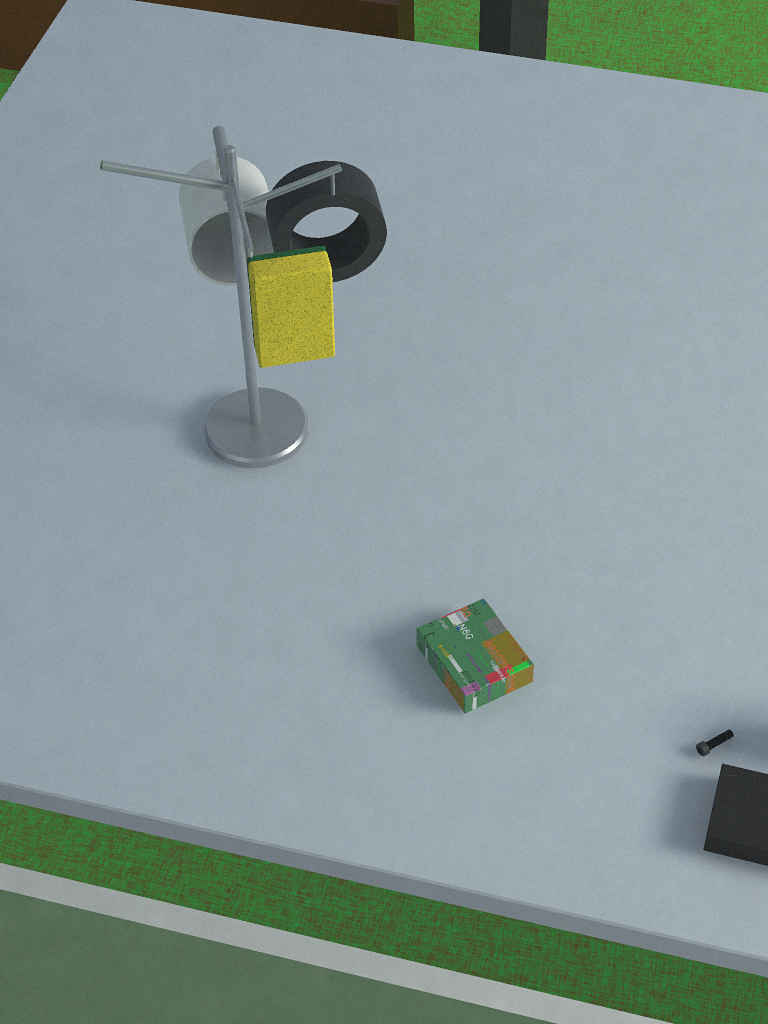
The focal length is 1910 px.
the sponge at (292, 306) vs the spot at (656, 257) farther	spot at (656, 257)
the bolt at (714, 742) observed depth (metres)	1.68
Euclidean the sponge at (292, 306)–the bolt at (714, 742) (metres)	0.53
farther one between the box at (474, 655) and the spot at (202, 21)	spot at (202, 21)
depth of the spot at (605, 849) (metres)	1.62
